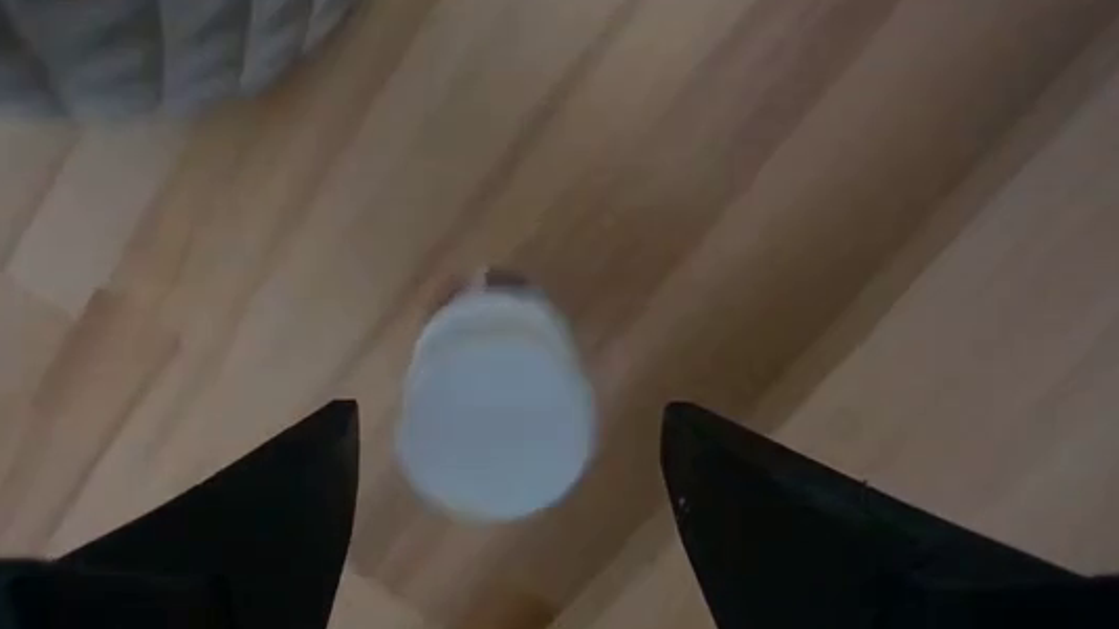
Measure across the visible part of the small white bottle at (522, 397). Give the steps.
Physical size: about 3.2 cm
Opposite edges: (403, 397), (591, 397)
Size in the image = 591 - 403 = 188 px
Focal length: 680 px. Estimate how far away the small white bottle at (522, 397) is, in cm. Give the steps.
Depth = focal length * physical size / size in the image = 680 * 3.2 / 188 = 11.6 cm
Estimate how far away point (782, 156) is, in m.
0.168
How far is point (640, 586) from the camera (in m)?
0.148
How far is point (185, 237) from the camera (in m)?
0.176
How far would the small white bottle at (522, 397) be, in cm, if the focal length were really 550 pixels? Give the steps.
Depth = focal length * physical size / size in the image = 550 * 3.2 / 188 = 9.4 cm
